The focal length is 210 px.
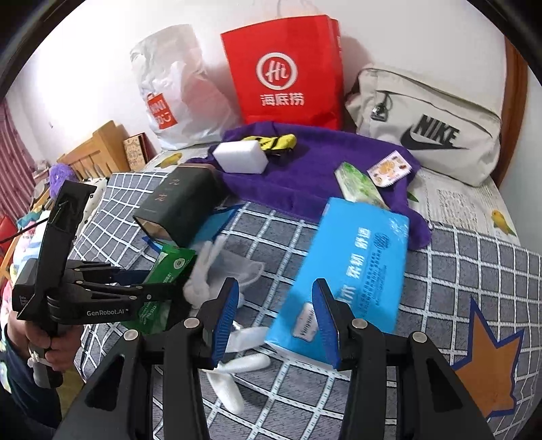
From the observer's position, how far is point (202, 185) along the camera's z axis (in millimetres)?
272

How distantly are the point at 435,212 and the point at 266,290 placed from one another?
0.27 m

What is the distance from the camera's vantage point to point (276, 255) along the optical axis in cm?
24.2

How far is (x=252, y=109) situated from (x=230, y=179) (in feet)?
0.80

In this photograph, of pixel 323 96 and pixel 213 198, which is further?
pixel 323 96

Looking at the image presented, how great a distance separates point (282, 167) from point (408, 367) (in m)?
0.34

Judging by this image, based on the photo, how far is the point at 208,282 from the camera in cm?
23.0

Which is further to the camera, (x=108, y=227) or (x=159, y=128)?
(x=159, y=128)

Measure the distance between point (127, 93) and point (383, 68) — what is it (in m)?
0.91

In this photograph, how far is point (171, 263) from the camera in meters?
0.23

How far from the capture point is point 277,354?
0.17 meters

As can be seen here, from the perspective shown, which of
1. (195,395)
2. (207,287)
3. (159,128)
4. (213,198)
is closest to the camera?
(195,395)

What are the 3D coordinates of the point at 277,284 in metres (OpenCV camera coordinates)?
(0.003, 0.058, 0.218)

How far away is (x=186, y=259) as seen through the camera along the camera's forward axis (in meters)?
0.23

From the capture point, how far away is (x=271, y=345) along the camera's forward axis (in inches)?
5.29

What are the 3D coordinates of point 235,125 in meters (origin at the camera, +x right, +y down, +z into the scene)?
(-0.099, -0.265, 0.473)

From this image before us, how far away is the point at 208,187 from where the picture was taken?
11.16 inches
